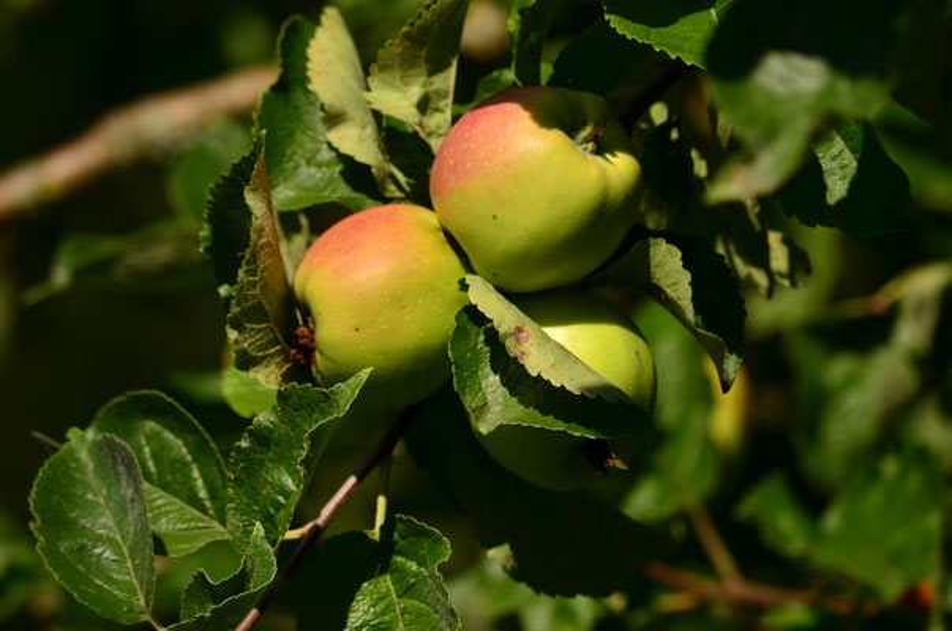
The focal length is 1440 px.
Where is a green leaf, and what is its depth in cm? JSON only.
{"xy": [529, 513], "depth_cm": 50.1}
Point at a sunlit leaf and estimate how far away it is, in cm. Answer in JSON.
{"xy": [97, 526], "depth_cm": 48.0}
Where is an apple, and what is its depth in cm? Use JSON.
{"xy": [537, 186], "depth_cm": 43.4}
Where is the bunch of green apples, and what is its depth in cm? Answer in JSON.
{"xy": [515, 238], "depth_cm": 43.9}
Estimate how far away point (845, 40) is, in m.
0.339
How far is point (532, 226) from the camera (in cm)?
43.5
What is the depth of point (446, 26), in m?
0.473
